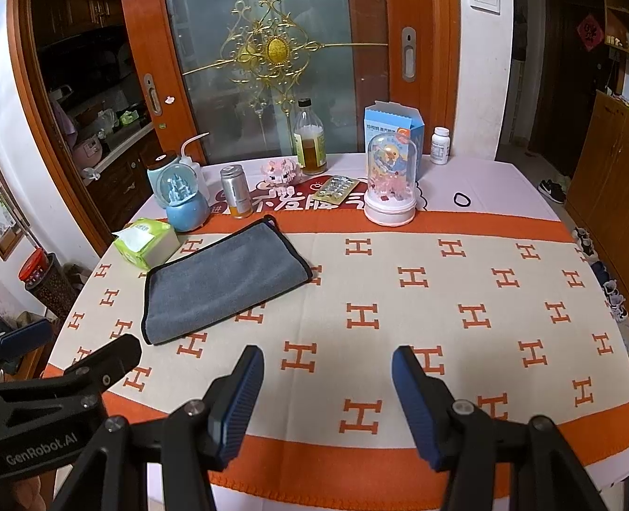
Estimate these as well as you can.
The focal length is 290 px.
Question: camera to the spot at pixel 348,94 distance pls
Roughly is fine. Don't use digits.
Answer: seventy-four centimetres

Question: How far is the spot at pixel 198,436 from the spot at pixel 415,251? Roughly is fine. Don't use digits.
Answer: forty-eight centimetres

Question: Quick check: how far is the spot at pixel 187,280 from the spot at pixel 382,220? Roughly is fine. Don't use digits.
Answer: thirty-eight centimetres

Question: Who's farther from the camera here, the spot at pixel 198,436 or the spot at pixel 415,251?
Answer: the spot at pixel 415,251

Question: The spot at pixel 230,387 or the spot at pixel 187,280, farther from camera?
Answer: the spot at pixel 187,280

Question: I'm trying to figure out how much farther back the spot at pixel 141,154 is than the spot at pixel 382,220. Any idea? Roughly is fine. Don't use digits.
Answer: one hundred three centimetres

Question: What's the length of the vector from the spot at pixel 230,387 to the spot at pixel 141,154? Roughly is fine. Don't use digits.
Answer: one hundred ninety-nine centimetres

